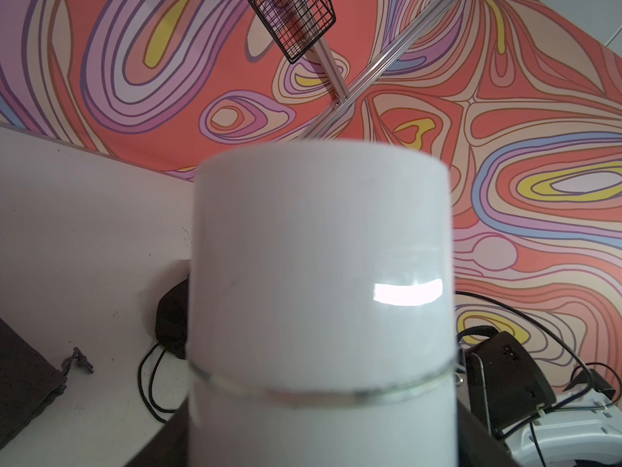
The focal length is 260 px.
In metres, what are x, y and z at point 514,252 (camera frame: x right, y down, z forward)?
(0.494, 0.043, 0.619)

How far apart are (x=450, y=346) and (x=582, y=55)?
2.913 feet

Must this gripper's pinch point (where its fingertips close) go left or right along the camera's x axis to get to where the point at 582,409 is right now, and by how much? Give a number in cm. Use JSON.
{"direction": "right", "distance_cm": 31.7}

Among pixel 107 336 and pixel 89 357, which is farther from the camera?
pixel 107 336

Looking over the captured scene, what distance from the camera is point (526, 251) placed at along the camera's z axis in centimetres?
60.9

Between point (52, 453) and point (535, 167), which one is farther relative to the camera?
point (535, 167)

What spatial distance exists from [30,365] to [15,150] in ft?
0.97

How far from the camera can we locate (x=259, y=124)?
72.0cm

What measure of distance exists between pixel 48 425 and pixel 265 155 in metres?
0.35

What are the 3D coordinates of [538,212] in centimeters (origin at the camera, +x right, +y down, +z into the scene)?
(54.2, -4.7, 60.2)

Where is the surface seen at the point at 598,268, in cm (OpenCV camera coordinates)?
(63.5, 7.2, 55.5)

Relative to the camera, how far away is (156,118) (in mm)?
546

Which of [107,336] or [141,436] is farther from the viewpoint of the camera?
[107,336]

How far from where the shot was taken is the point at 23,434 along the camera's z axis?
0.767ft

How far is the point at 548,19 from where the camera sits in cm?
61.2

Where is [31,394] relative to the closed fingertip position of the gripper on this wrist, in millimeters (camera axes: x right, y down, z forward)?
(-257, 88, 152)

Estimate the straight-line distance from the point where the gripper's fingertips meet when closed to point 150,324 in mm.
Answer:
369

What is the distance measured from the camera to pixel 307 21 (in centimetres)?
53.9

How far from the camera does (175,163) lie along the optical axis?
656 mm

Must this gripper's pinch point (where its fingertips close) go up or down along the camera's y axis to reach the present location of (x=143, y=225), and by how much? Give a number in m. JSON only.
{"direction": "up", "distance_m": 0.062}

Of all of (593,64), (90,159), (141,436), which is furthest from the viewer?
(593,64)

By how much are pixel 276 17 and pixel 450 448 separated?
650 millimetres

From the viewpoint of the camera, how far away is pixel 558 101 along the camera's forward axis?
59.5 centimetres

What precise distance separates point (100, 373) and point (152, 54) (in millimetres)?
465

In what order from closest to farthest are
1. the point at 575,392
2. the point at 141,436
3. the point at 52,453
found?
the point at 141,436, the point at 52,453, the point at 575,392

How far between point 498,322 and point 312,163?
76.7cm

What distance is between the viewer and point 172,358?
37.1 cm
